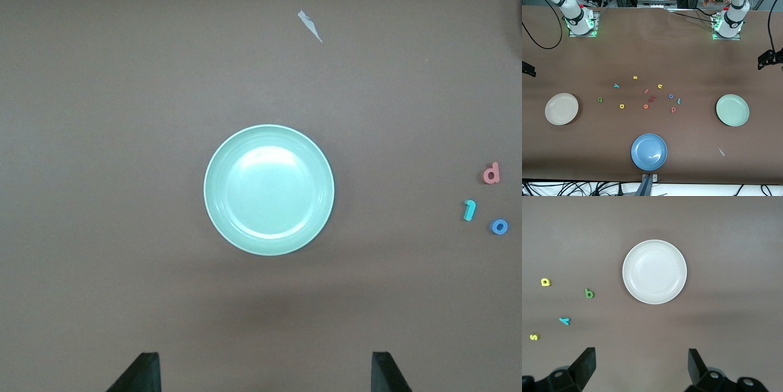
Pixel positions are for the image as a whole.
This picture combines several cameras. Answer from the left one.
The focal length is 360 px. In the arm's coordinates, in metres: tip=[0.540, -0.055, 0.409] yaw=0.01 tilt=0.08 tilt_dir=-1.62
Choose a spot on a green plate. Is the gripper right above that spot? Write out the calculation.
Green plate: pixel (269, 190)
Spot straight below the gripper: (284, 219)
Error right in the picture ≈ -0.022 m
Error up in the picture ≈ 0.046 m
Picture right, in the arm's axes = (cos(yaw), sin(yaw)) = (cos(0.01), sin(0.01)) = (1.000, 0.010)
Picture up, in the arm's axes = (-sin(yaw), cos(yaw)) = (-0.010, 1.000)
Move = error right × picture right + error up × picture up = -0.022 × (1.000, 0.010) + 0.046 × (-0.010, 1.000) = (-0.022, 0.046) m
New position = tip + move = (0.540, -0.055) + (-0.022, 0.046) = (0.518, -0.009) m
Distance to move = √((-0.022)² + 0.046²) = 0.051 m
Lined up (within 0.02 m)? 0.051 ≥ 0.02, so no
